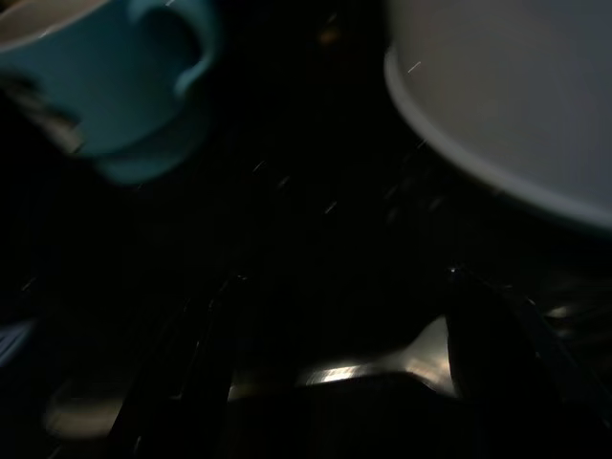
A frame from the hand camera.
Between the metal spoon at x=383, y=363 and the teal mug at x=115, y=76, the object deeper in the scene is the teal mug.
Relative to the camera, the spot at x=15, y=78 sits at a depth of 153 millimetres.
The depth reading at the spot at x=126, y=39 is 151 millimetres.
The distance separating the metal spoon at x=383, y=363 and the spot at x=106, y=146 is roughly 152 millimetres.
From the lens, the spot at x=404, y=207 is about 143 millimetres away.
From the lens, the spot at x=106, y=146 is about 176 millimetres away.
